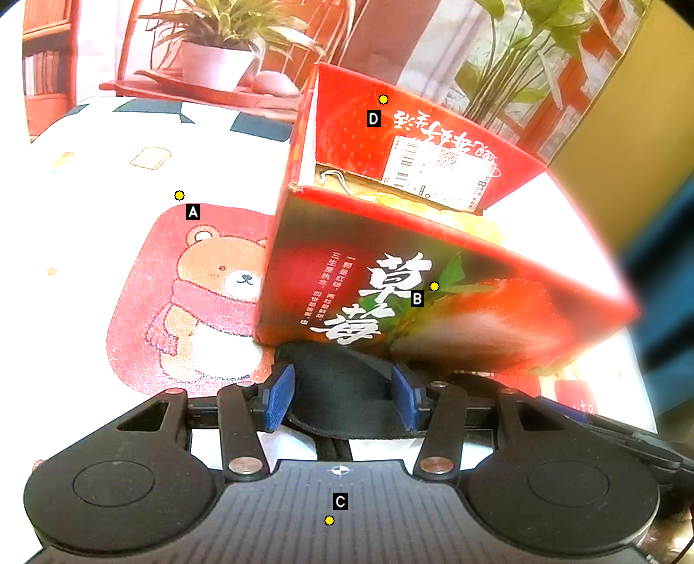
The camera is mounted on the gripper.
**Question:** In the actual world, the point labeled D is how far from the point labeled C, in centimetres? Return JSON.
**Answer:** {"result_cm": 31.6}

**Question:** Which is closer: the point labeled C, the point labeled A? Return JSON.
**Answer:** {"result": "point labeled C"}

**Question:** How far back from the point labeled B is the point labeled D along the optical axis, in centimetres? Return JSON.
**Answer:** {"result_cm": 11.1}

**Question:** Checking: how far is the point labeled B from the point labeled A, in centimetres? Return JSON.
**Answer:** {"result_cm": 23.1}

